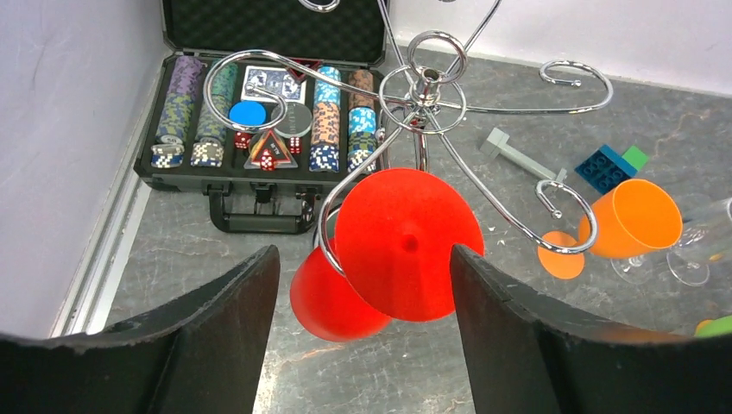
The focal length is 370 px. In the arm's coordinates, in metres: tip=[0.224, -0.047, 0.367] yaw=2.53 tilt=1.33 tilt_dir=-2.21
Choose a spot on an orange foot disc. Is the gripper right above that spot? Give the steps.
Orange foot disc: pixel (405, 219)
Spot straight below the gripper: (361, 268)
Gap right in the picture ≈ 0.021 m
Gap up in the picture ≈ 0.024 m
Picture right, in the arm's axes = (cos(yaw), sin(yaw)) = (cos(2.53), sin(2.53)) = (-0.819, 0.574)
Picture up, in the arm's axes = (-sin(yaw), cos(yaw)) = (-0.574, -0.819)
Move = gap right × picture right + gap up × picture up = 0.021 × (-0.819, 0.574) + 0.024 × (-0.574, -0.819) = (-0.031, -0.008) m
Goal = tip + move = (0.224, -0.047) + (-0.031, -0.008) = (0.193, -0.055) m
Distance to move = √((-0.031)² + (-0.008)²) = 0.032 m
Lined up (within 0.02 m)? 0.032 ≥ 0.02, so no
